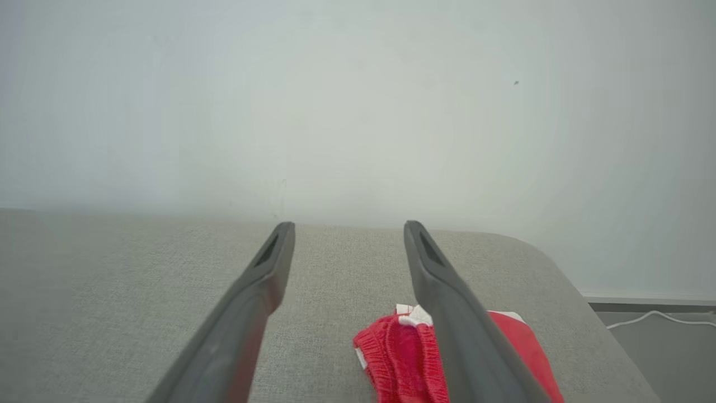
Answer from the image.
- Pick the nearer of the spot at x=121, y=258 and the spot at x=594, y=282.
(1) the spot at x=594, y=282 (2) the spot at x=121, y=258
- 2
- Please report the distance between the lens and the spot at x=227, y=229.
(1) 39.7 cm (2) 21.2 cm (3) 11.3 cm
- 1
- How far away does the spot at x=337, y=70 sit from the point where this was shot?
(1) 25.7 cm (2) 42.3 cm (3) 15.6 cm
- 2
